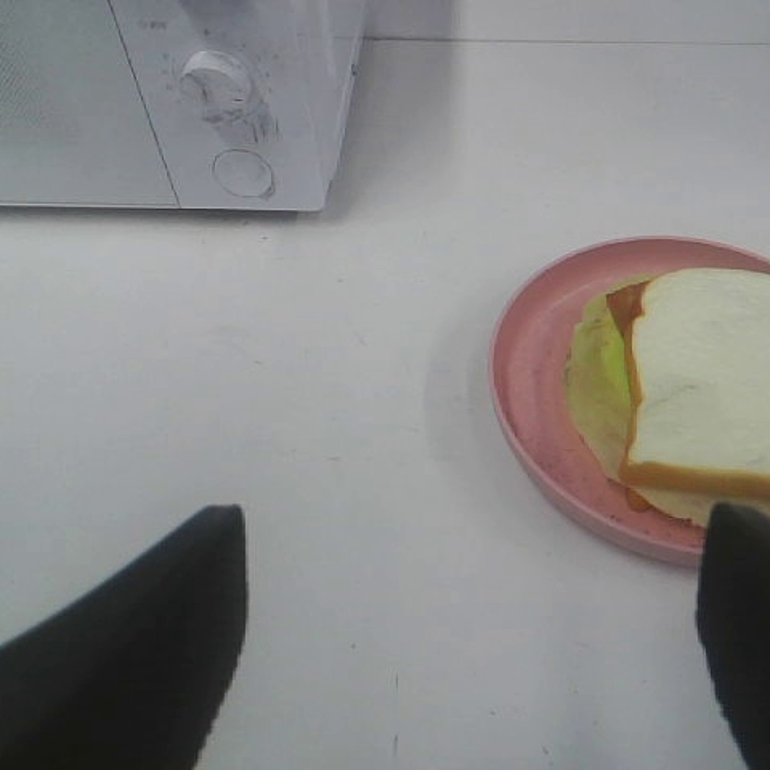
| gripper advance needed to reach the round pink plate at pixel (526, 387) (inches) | 12 |
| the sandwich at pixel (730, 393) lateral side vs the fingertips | right |
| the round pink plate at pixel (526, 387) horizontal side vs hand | right |
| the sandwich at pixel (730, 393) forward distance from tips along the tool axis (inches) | 10 |
